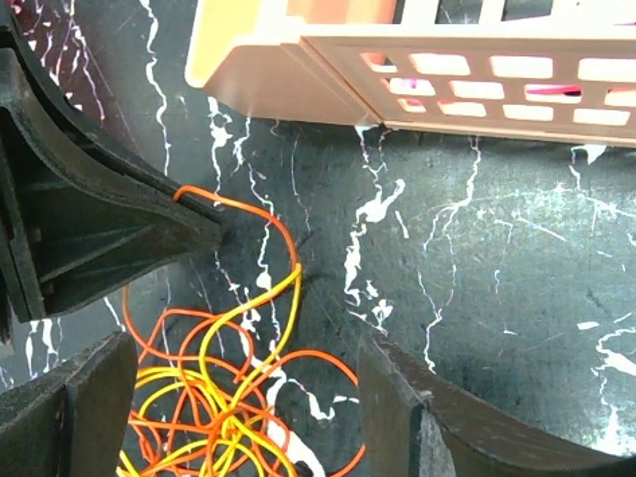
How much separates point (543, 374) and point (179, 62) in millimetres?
207

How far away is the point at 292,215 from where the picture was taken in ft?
0.815

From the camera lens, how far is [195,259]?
0.866 feet

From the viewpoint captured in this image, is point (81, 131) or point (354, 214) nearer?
point (81, 131)

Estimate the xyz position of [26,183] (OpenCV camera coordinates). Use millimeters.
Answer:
(-88, -17, 170)

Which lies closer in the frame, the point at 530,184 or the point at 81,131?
the point at 81,131

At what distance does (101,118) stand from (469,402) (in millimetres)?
253

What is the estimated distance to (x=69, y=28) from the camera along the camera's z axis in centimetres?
30.5

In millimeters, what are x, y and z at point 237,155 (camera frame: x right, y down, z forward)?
(-36, -37, 261)

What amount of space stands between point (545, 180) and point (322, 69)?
0.093m

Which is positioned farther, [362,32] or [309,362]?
[309,362]

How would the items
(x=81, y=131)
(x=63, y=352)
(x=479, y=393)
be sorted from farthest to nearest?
(x=63, y=352)
(x=479, y=393)
(x=81, y=131)

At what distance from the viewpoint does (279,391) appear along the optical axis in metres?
0.244

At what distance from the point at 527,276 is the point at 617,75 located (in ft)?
0.270

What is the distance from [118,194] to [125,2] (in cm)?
14.5

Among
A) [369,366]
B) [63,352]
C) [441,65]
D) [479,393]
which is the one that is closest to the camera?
[369,366]

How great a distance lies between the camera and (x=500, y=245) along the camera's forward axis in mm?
217

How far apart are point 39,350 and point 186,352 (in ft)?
0.308

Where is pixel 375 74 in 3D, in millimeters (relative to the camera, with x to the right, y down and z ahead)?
(17, -48, 179)

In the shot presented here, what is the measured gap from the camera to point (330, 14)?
17.9cm

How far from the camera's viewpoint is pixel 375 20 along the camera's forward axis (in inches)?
8.79

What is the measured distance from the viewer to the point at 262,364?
0.800 ft

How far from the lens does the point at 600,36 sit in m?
0.129
